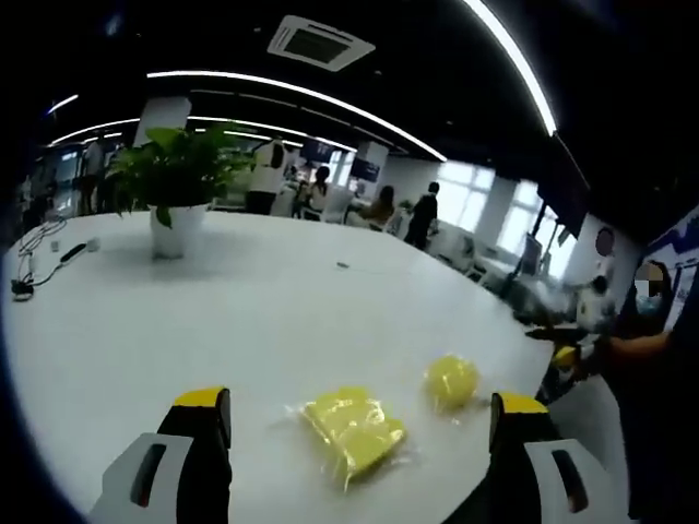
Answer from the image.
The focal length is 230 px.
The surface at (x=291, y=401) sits 23.2cm from the camera.
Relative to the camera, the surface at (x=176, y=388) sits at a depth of 17.6cm.
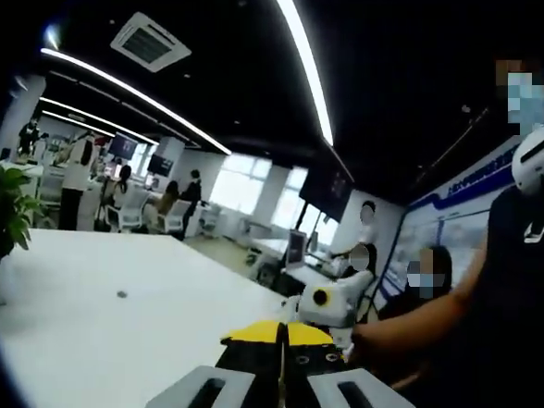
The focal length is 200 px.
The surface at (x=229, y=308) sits 64.3cm from the camera.
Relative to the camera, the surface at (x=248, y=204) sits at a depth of 494.3cm.
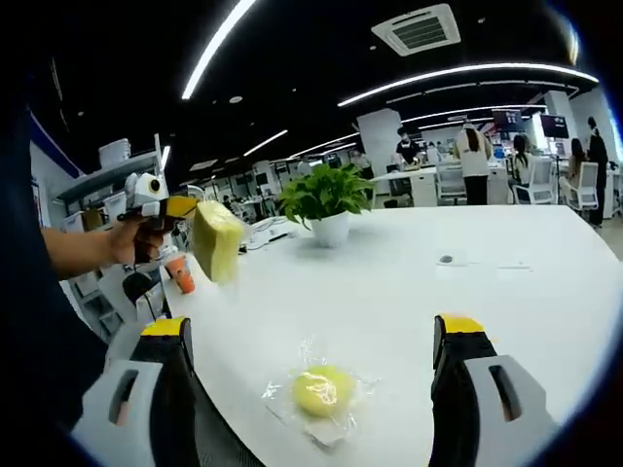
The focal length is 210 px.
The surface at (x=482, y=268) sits 37.3cm from the camera.
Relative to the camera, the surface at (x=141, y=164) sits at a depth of 153.9cm.
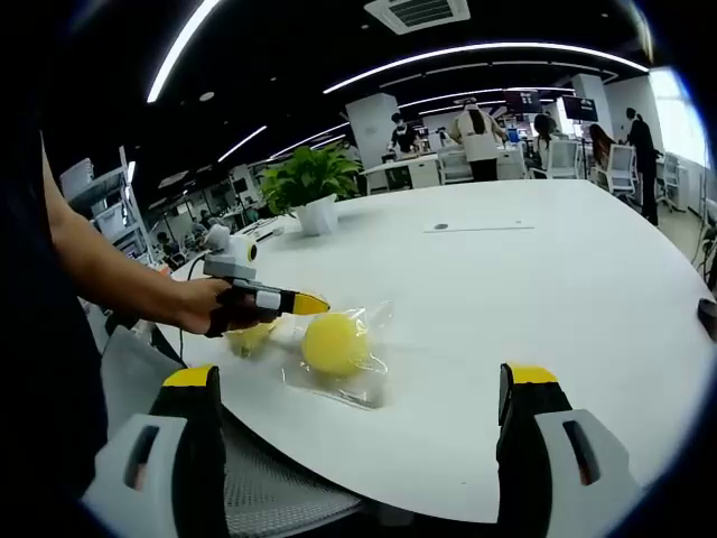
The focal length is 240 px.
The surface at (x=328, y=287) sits 48.8cm from the camera.
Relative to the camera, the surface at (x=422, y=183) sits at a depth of 293.6cm.
